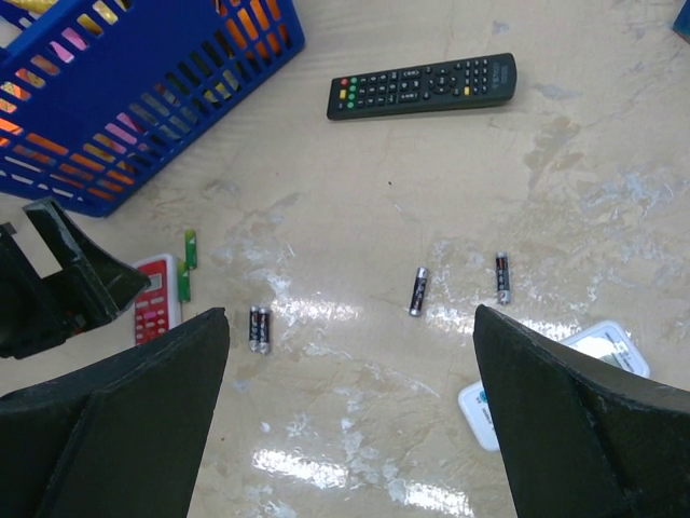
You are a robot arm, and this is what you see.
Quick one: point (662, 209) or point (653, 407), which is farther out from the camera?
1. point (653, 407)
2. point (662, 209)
2
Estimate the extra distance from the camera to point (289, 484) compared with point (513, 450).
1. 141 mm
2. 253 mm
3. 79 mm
2
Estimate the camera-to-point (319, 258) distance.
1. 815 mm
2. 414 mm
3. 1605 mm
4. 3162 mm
2
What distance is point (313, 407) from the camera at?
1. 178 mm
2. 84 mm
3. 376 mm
3
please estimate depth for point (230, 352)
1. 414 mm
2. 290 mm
1
